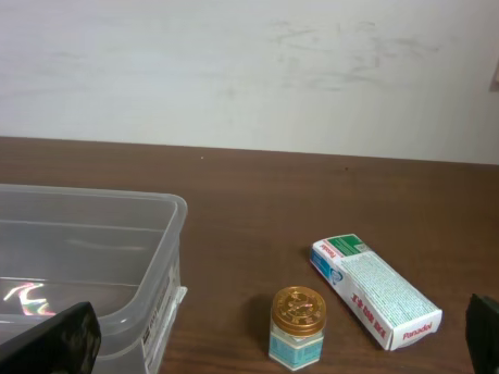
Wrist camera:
Are my finger tips less than 7 cm off from the small gold-lidded jar at (298, 309)? no
